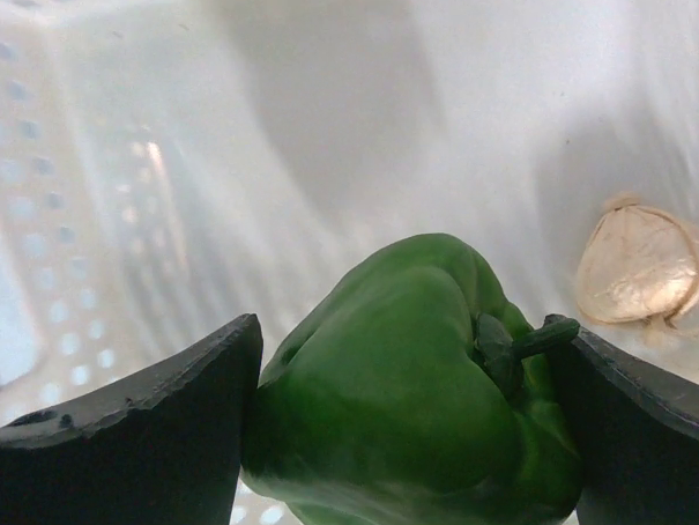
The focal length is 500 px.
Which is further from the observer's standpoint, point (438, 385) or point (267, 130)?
point (267, 130)

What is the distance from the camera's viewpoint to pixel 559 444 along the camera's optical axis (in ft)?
0.335

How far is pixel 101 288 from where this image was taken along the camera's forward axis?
0.247m

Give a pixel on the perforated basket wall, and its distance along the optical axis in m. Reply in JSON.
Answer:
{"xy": [86, 161], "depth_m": 0.239}

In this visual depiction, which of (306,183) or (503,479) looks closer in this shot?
(503,479)

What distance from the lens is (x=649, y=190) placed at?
0.185 metres

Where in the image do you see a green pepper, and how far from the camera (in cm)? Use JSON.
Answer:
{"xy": [409, 392], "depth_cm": 9.2}

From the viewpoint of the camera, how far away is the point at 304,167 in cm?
21.6

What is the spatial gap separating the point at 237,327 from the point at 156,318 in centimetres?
14.0

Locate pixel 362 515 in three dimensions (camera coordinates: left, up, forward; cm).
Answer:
(-0.3, -5.2, 10.2)

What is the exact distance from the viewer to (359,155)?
0.685 ft

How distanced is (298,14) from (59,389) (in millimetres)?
182

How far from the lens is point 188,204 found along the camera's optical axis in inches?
9.19

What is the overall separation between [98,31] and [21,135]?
5.3 cm

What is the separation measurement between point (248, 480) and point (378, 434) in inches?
1.91

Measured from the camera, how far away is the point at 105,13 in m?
0.216

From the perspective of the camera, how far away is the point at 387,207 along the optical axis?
0.696ft

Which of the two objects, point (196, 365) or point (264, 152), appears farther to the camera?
point (264, 152)

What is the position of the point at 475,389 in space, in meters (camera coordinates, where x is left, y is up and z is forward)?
(-0.024, -0.024, 0.093)
